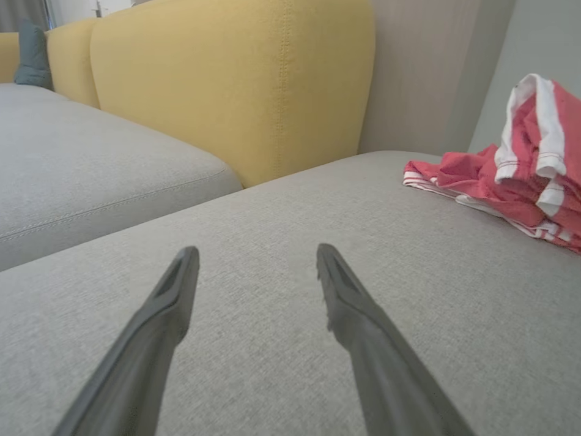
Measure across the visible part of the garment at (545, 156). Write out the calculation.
Actual size ≈ 13.4 cm
Edge pixels: (516, 227), (572, 94)
Apparent size = √((572 - 516)² + (227 - 94)²) = 144 px
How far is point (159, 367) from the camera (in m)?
0.07
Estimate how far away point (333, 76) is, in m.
0.57
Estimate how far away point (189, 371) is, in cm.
15.9
